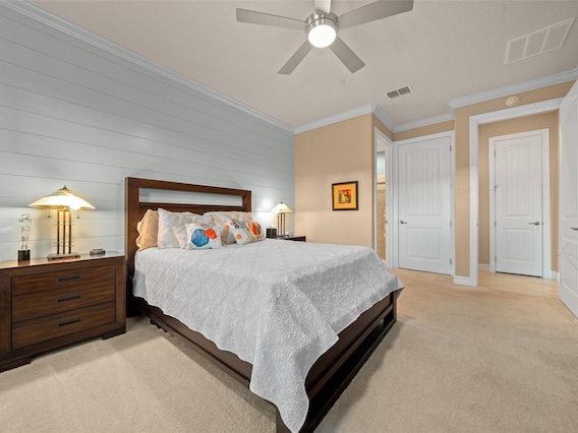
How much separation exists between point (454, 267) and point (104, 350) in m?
4.35

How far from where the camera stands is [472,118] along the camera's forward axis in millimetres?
3549

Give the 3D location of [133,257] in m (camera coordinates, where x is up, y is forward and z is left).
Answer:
(-0.43, 2.70, 1.63)

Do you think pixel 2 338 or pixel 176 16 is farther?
pixel 176 16

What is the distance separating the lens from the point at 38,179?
2248 mm

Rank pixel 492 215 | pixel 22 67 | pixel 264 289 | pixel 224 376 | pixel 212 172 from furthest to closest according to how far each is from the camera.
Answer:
pixel 492 215, pixel 212 172, pixel 22 67, pixel 224 376, pixel 264 289

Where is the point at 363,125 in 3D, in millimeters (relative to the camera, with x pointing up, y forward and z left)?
(1500, 4001, -1243)

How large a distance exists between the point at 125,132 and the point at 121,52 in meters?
0.84

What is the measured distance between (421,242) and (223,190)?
145 inches

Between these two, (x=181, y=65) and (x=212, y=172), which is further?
(x=212, y=172)

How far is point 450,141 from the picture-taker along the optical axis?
165 inches

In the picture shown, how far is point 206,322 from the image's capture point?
5.30 ft

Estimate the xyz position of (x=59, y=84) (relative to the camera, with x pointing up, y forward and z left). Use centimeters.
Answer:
(120, 236, 208)

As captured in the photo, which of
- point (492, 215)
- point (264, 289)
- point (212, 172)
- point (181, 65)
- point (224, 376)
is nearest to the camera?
point (264, 289)

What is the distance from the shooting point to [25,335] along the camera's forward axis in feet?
6.12

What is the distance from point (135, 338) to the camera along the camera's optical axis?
86.6 inches

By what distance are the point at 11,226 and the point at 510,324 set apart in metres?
4.47

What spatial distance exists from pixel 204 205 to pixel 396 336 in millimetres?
2742

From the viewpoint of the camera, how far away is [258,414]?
1.33 meters

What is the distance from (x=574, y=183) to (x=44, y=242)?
5.16m

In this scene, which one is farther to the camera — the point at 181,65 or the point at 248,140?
the point at 248,140

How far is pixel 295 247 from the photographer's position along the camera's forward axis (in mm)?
2488

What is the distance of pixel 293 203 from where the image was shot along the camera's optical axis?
4.95 meters
